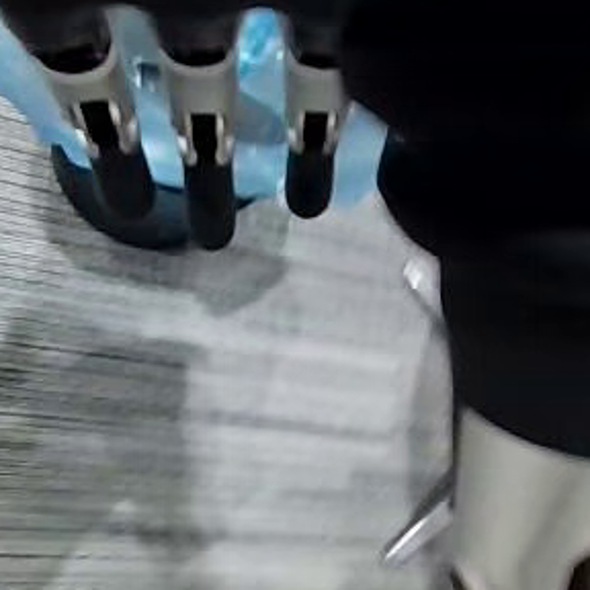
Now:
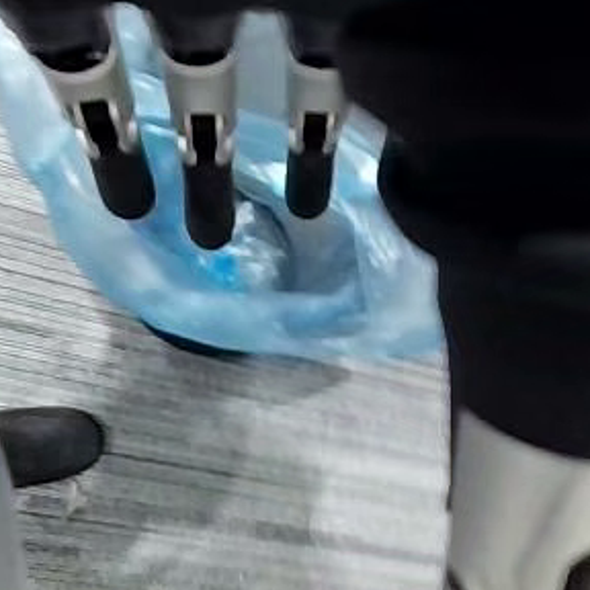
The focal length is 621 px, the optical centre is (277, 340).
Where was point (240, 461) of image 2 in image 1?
[191, 353]
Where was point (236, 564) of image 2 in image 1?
[192, 451]
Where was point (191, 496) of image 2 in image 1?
[143, 388]
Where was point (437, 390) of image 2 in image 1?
[380, 279]
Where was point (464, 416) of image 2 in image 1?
on the gripper
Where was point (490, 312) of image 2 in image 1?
on the gripper
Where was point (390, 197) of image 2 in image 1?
on the gripper
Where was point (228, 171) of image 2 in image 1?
on the gripper
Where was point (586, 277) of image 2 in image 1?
on the gripper
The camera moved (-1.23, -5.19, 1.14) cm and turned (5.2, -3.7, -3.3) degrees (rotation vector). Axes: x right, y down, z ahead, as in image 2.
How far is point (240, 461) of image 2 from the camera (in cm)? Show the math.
In image 1: (191, 353)
Lens distortion: small
Corrected for the turn = (191, 353) rotated by (-5.2, 3.7, 3.3) degrees = (229, 406)
Disparity in y = 406 - 461 = -55 px
Pixels from centre = 406 - 340 = 66 px
Depth = (focal length * move down - pixels from centre * move ahead) / disparity = (621 * (-5.19) - 66 * 1.14) / (-55) = (-3222.99 - 75.24) / (-55) = -3298.23 / (-55) = 60.0 cm
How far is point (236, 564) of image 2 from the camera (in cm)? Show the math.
In image 1: (192, 451)
Lens distortion: small
Corrected for the turn = (192, 451) rotated by (-5.2, 3.7, 3.3) degrees = (223, 505)
Disparity in y = 505 - 564 = -59 px
Pixels from centre = 505 - 340 = 165 px
Depth = (focal length * move down - pixels from centre * move ahead) / disparity = (621 * (-5.19) - 165 * 1.14) / (-59) = (-3222.99 - 188.1) / (-59) = -3411.09 / (-59) = 57.8 cm
